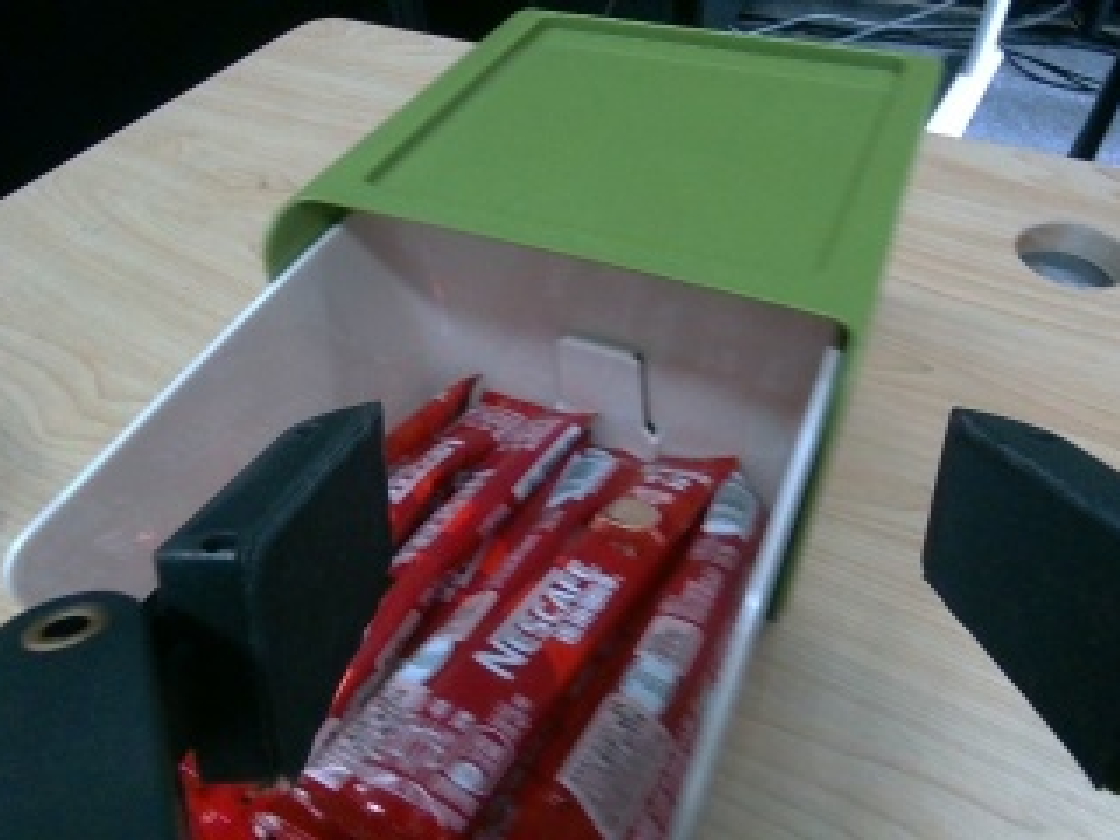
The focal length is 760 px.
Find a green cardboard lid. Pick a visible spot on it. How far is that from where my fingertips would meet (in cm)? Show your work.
Where the fingertips would meet: at (643, 463), depth ≈ 11.2 cm
Green cardboard lid: at (691, 155), depth ≈ 19.7 cm
Ahead = object depth - fingertip depth = 19.7 - 11.2 = 8.5 cm
Right of the fingertips ≈ 1.9 cm
Down from the fingertips ≈ -7.5 cm
Total distance = √(ahead² + right² + down²) = √(8.5² + 1.9² + (-7.5)²) = 11.5 cm
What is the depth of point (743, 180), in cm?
18.7
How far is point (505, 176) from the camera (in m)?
0.20
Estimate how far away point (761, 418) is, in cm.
21.1
